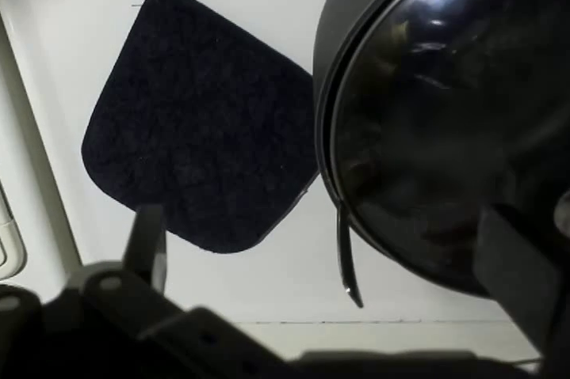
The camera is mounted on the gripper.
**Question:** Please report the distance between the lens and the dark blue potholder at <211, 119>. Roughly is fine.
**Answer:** Approximately 39 centimeters.

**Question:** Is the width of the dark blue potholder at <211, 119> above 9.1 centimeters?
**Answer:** yes

